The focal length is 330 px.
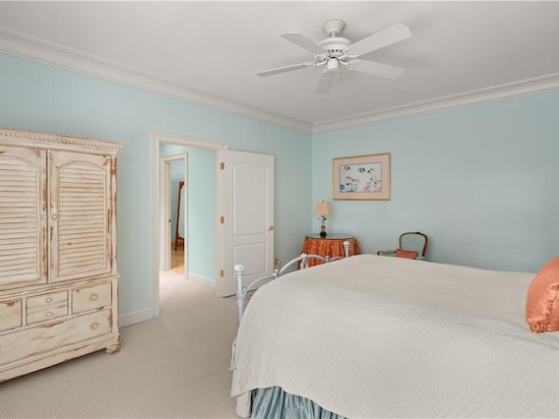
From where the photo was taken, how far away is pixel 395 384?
144 centimetres

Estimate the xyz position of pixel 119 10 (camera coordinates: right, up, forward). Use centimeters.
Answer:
(-108, 134, 222)

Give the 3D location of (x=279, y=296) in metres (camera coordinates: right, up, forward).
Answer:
(0.00, -0.50, 1.91)

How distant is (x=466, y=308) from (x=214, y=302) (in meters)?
3.09

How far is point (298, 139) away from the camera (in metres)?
5.36

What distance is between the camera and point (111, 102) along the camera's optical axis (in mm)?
3185

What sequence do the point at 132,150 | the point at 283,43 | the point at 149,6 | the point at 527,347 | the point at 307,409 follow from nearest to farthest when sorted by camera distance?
the point at 527,347 → the point at 307,409 → the point at 149,6 → the point at 283,43 → the point at 132,150

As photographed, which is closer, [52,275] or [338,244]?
[52,275]

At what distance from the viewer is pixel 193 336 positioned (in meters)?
3.09

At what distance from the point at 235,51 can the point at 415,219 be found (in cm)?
314

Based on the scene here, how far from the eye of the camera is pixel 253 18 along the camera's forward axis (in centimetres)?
232

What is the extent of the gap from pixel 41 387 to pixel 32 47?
2582 millimetres

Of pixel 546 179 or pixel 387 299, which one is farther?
pixel 546 179

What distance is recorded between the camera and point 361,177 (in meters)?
5.04

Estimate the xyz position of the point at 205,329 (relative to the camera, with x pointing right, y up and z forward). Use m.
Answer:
(-0.74, -1.18, 3.28)

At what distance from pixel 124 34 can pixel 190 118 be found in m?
1.38

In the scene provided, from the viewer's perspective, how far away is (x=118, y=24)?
7.85 ft

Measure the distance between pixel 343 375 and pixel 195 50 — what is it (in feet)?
8.72

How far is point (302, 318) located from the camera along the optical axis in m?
1.77

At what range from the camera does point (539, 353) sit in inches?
48.1

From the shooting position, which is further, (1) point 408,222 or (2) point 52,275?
(1) point 408,222

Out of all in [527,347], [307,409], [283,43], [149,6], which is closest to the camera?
[527,347]

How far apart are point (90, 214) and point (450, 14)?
301cm
